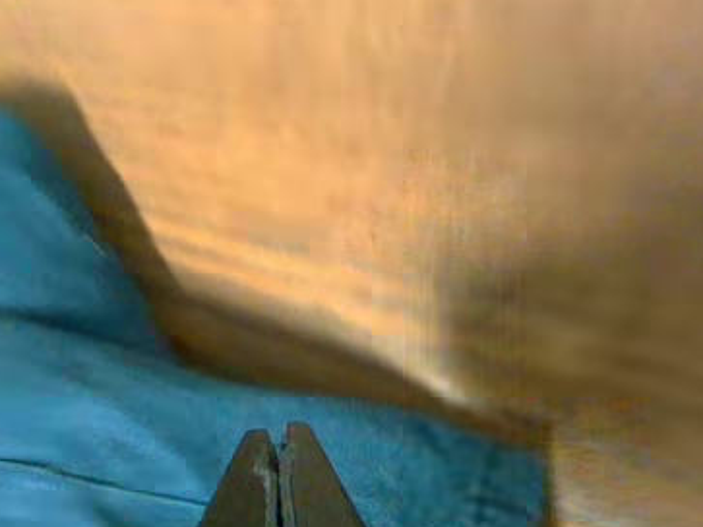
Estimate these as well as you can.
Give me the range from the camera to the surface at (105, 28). 18.7 cm.
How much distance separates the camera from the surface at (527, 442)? 13.7 cm.
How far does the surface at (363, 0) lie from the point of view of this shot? 16.2 cm.
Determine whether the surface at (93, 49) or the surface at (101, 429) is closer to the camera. The surface at (101, 429).
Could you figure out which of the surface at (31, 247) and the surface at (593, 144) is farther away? The surface at (31, 247).
